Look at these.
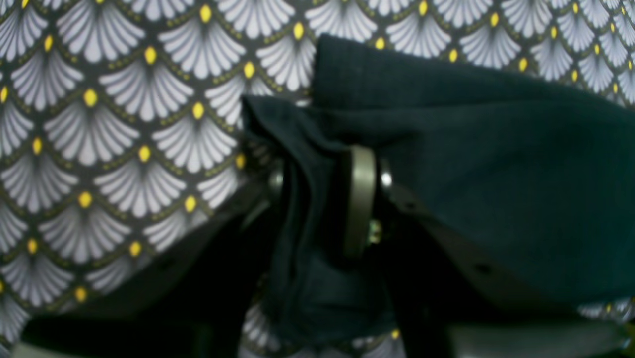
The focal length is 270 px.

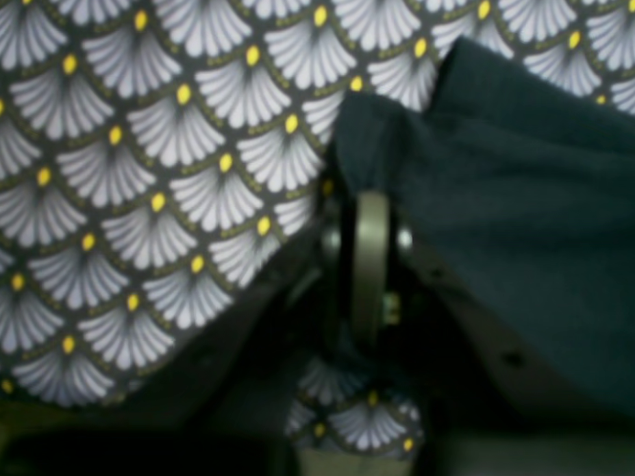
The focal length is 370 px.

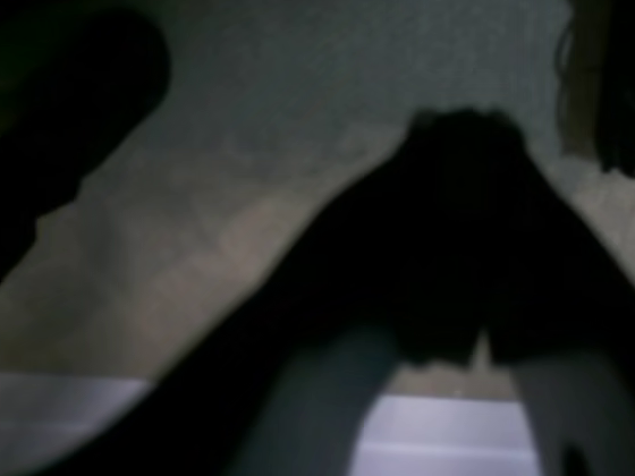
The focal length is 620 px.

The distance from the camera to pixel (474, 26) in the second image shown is 0.136 m.
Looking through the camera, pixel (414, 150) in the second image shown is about 0.129 m away.
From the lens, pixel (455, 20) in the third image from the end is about 0.131 m away.
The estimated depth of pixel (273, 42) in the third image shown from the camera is 0.585 m.
